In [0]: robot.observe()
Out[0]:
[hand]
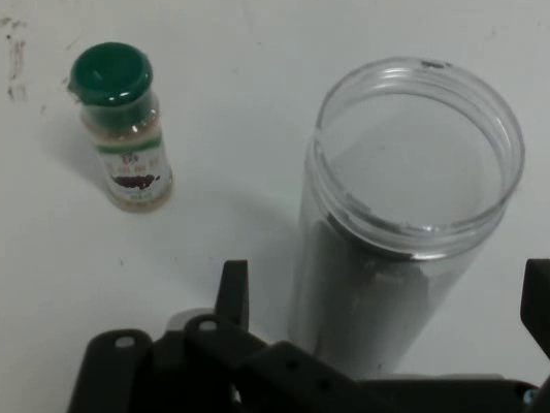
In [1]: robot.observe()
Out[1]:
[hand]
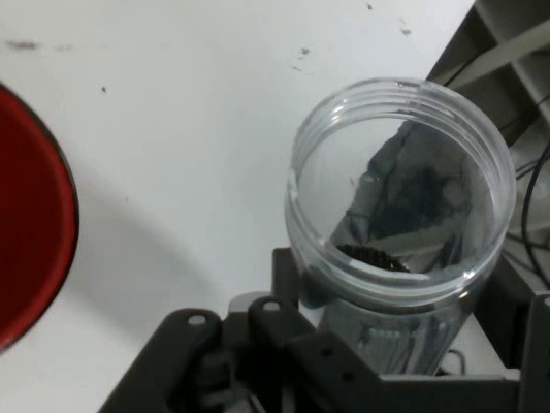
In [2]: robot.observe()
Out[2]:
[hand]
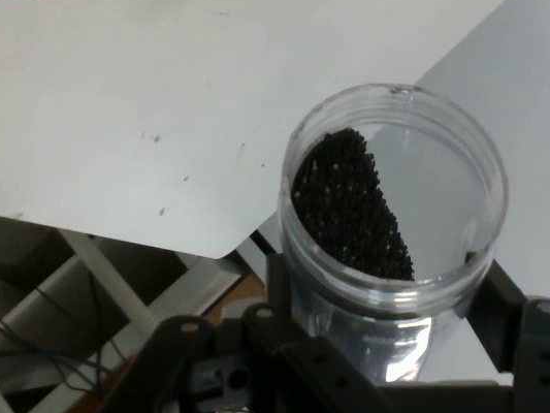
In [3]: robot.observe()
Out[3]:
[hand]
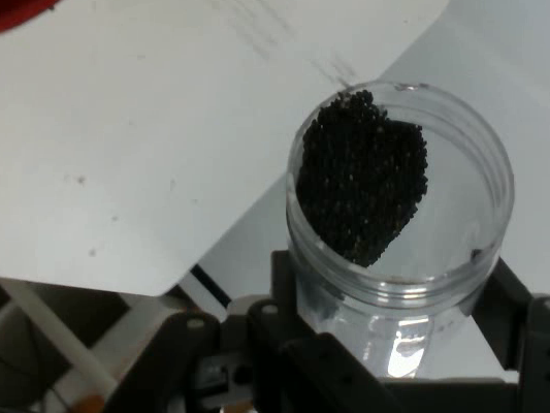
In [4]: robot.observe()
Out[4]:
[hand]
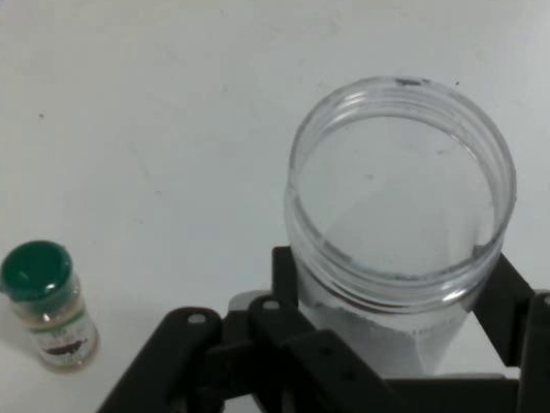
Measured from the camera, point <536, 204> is 49.2 centimetres away.
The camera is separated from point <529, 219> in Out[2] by 102.8 centimetres.
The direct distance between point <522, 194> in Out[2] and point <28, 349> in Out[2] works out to 106.6 centimetres.
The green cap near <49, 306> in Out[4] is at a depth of 34.2 centimetres.
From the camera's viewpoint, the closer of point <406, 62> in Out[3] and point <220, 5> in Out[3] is point <220, 5> in Out[3].
